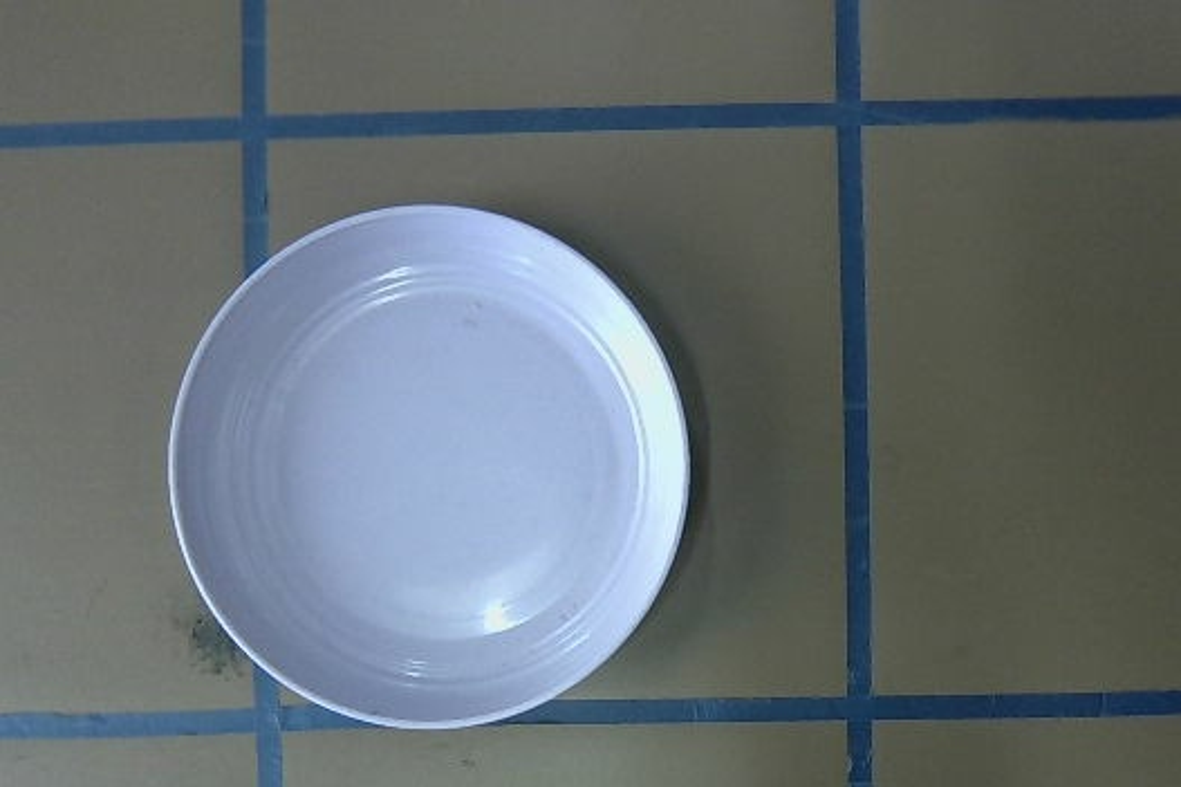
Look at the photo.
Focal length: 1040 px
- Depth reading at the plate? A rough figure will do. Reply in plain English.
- The distance from the camera to the plate is 0.41 m.
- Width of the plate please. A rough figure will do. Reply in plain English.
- The width across the plate works out to 0.20 m.
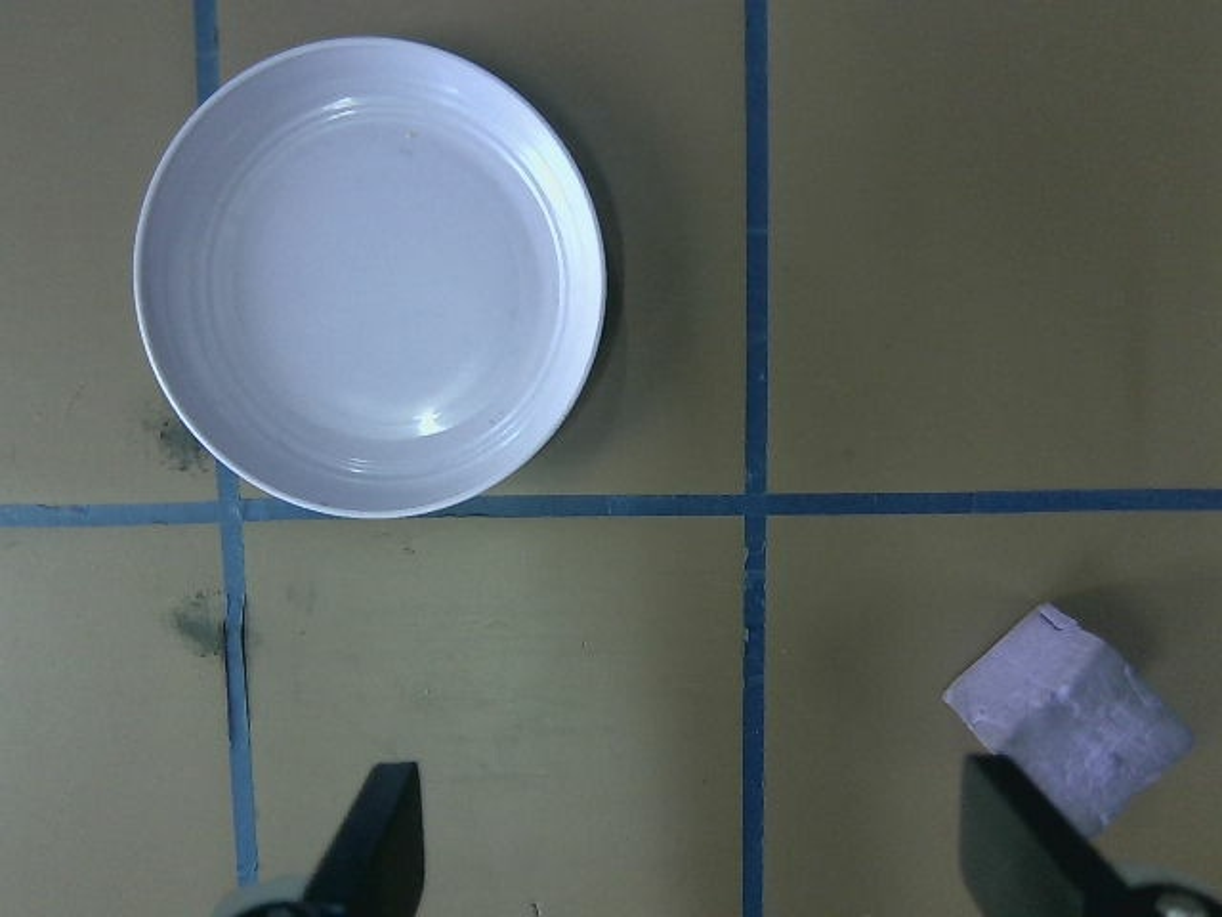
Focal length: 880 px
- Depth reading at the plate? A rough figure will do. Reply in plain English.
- The distance from the camera to the plate is 0.39 m.
